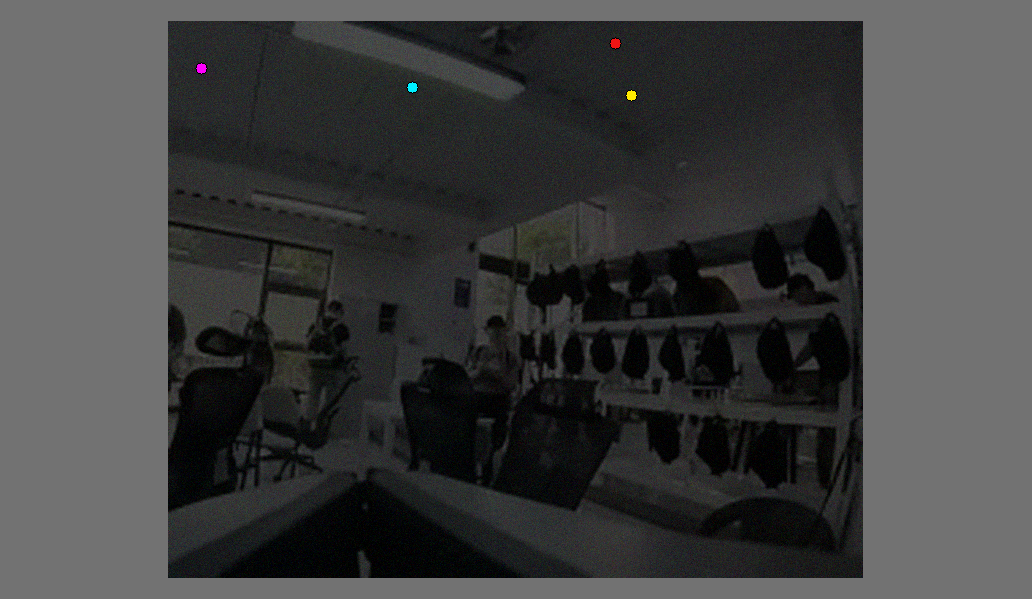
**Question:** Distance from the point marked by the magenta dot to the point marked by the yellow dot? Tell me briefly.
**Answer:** roughly 2.87 m

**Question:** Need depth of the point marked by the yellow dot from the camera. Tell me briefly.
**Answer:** 2.65 m from the camera.

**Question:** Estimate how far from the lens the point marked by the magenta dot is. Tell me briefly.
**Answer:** Its depth is about 1.85 m.

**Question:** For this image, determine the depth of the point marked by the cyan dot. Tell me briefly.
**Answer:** 2.43 m from the camera.

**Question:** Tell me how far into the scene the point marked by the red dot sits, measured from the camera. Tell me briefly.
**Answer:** I'd say 2.17 m.

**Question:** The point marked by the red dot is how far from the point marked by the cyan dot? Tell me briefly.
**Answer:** roughly 1.27 m

